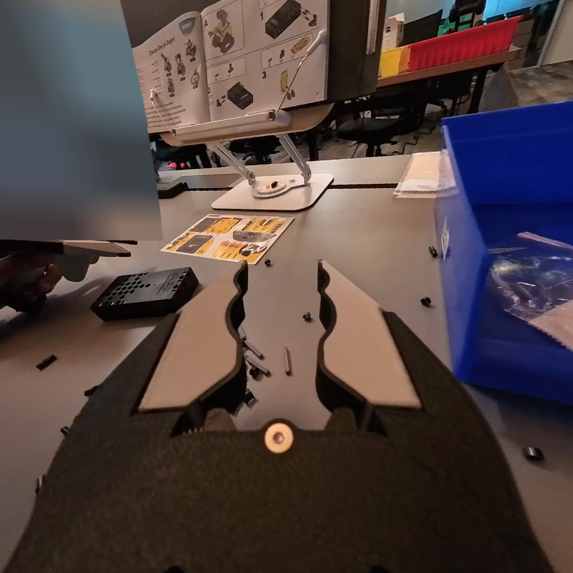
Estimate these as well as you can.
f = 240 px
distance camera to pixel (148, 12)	36.4 cm.
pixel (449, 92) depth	127.4 cm.
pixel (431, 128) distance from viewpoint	312.1 cm.
